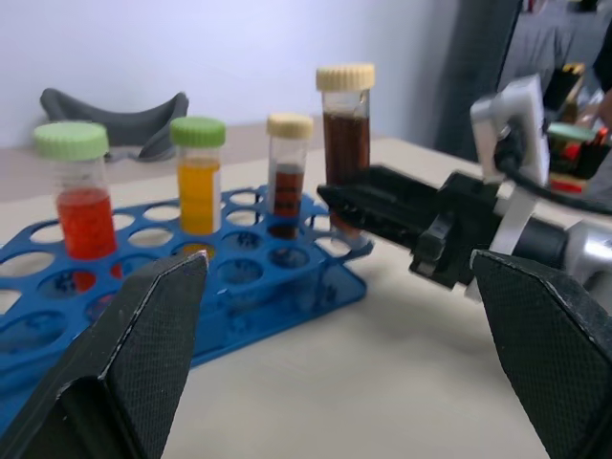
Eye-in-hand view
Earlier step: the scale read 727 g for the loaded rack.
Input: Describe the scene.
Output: A blue rack on a pale table holds capped tubes with red, yellow and dark brown contents. On the right, a black and white robotic gripper is at the tall dark brown tube. Two dark gripper fingers are visible at the bottom edges of the view.
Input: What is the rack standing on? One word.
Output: Table
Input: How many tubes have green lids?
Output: Two tubes have green lids.
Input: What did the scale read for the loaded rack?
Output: The scale read 727 g.
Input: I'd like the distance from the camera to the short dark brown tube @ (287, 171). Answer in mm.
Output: 285 millimeters.
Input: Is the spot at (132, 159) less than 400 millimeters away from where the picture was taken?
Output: No.
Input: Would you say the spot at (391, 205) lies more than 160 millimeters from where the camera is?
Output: Yes.
